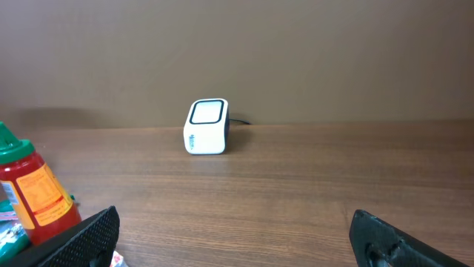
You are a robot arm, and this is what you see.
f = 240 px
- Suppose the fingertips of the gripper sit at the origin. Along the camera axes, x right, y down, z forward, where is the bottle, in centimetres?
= (-24.1, 5.6, 20.5)
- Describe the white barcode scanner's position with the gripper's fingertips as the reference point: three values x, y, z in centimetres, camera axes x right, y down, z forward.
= (-6.0, -4.8, 41.5)
